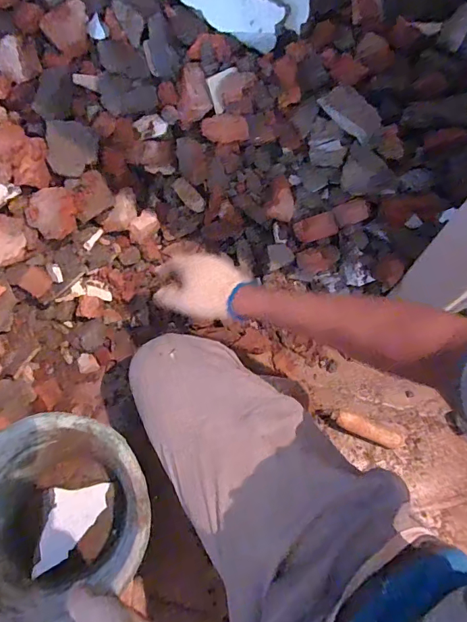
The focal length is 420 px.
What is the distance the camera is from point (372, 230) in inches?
29.03

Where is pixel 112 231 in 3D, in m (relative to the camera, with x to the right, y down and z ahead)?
(-0.229, -0.152, 0.795)

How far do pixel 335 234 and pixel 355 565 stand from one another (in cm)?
52.2

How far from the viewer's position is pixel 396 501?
474mm

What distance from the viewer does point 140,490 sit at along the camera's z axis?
60.1 centimetres

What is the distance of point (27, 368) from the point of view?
774 millimetres

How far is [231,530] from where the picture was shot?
48.1 centimetres

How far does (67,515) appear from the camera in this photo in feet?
2.204

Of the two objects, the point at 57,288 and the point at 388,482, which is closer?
the point at 388,482

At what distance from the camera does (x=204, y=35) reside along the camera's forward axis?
2.313 feet

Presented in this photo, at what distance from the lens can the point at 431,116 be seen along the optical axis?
738 mm

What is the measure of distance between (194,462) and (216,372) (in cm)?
11.0

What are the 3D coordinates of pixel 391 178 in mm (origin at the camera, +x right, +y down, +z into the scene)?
(269, -228, 711)

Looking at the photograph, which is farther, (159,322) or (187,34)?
(159,322)

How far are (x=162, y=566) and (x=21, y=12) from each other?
93.2 cm

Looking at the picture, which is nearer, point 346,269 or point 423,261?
point 423,261

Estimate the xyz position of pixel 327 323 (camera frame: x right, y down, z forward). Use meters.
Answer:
(0.106, 0.013, 0.475)

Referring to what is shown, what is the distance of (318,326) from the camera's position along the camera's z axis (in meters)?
0.483

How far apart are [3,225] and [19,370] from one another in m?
0.256

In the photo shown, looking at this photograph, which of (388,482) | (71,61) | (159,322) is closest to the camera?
(388,482)

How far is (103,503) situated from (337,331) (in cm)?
49.4

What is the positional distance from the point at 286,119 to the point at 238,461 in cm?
56.5

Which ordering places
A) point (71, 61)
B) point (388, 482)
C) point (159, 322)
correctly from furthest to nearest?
point (159, 322) → point (71, 61) → point (388, 482)
